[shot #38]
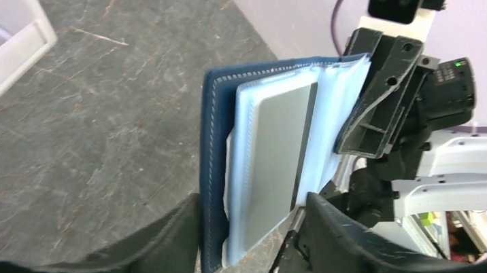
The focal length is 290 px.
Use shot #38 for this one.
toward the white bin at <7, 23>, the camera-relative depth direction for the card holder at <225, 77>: farther
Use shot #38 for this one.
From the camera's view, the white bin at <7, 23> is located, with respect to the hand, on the left.
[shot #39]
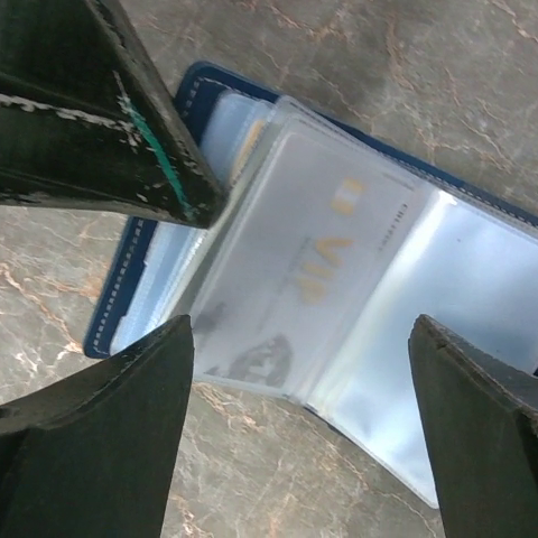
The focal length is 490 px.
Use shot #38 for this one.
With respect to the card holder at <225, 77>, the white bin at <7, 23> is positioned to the left in the frame.
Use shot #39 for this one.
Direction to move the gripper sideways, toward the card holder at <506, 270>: right.
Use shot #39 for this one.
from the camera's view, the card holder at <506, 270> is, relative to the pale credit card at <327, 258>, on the right.
